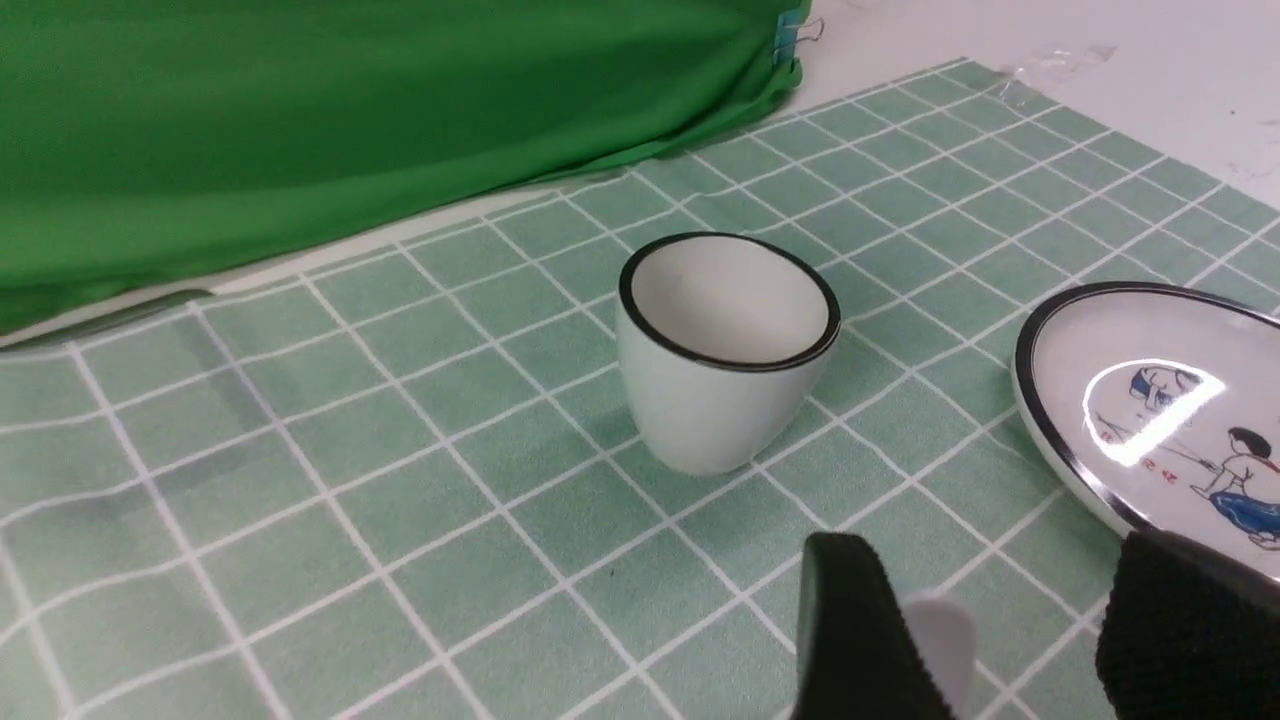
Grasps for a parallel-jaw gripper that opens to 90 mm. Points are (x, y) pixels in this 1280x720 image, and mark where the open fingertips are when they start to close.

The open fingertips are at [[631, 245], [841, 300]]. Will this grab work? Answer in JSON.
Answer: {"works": false, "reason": "slips"}

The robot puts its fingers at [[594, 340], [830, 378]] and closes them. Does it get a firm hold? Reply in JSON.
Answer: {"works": true}

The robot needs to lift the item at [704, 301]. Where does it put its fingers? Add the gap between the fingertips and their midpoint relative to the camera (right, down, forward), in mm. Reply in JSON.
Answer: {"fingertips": [[596, 330], [829, 391]], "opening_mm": 90, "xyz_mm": [25, -4, 337]}

